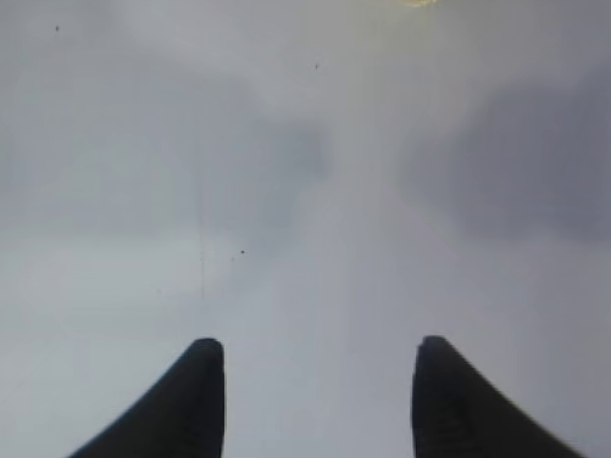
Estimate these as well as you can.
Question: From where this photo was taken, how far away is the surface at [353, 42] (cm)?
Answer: 24.2

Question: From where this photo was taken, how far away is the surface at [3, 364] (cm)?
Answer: 25.0

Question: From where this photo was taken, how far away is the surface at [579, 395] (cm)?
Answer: 25.4

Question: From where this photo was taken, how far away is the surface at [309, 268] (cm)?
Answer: 24.9

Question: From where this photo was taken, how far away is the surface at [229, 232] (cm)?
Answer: 24.7

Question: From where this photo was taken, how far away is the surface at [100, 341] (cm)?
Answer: 25.0

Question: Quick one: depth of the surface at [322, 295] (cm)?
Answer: 25.0

